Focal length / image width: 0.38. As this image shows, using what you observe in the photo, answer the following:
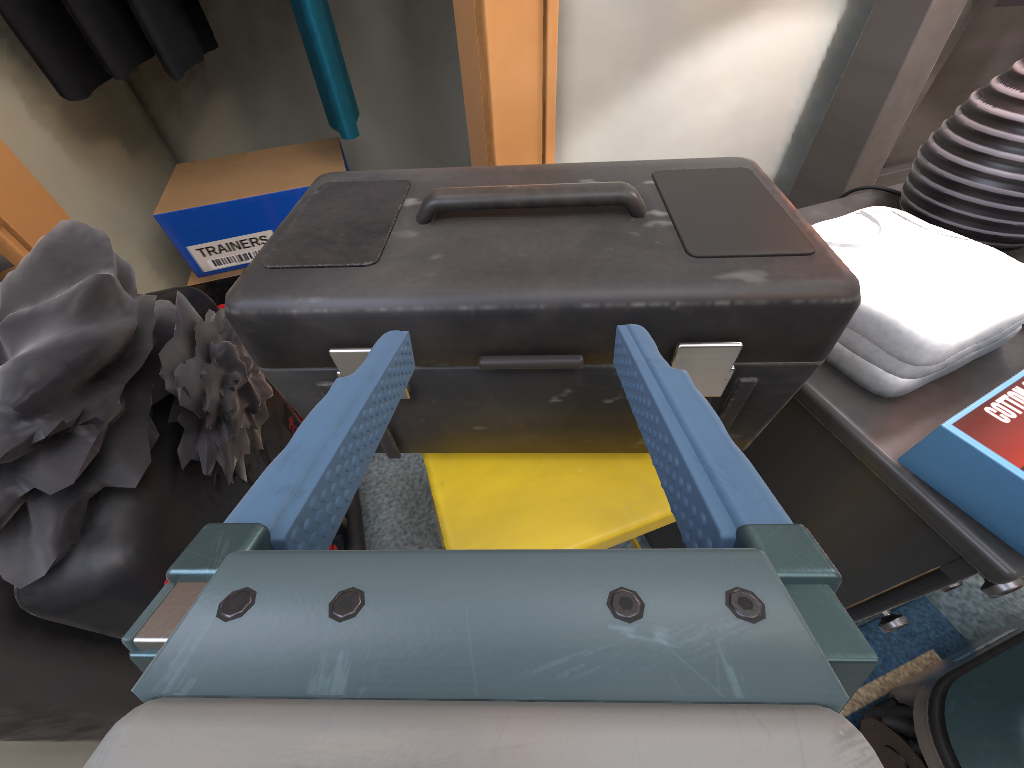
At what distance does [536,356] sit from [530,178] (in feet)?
0.56

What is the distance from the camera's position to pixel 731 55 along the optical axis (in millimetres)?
728

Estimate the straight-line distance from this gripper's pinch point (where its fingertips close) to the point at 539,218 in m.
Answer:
0.17

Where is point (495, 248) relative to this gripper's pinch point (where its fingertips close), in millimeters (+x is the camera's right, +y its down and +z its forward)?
(-11, -76, 113)

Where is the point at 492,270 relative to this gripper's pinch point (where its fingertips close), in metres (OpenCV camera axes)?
(-0.013, -0.057, 0.096)

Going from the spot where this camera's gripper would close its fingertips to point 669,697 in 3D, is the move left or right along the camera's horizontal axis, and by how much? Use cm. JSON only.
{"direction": "right", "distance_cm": 1.7}

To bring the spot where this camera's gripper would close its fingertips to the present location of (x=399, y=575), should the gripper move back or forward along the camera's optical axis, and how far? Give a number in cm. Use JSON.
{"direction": "back", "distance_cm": 10.8}

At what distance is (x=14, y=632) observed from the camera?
0.34 metres

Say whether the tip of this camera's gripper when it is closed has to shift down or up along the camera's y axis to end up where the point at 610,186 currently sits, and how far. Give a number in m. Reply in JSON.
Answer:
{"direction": "up", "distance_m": 0.123}

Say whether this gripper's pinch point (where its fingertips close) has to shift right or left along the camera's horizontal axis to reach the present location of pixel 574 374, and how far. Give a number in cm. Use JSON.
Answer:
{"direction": "right", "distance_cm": 4.3}

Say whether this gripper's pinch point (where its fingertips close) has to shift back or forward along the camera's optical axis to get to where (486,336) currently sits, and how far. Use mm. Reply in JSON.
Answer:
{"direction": "forward", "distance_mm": 98}

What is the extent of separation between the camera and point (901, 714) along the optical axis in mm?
670

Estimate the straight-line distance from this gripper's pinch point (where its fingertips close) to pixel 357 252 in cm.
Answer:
17.2

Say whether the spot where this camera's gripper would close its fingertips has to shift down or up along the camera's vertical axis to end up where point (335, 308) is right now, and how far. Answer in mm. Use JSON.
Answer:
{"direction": "up", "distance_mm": 31}

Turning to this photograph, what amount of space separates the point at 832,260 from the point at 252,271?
0.37m

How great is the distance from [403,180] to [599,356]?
0.756 feet

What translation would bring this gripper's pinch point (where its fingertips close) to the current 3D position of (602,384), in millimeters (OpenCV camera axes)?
(64, 15, 129)

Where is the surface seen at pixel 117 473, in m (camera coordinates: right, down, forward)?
(-0.346, 0.078, 0.365)

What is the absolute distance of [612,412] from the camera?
32.4 cm

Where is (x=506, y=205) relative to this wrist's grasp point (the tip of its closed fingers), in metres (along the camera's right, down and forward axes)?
(-0.004, -0.111, 0.127)
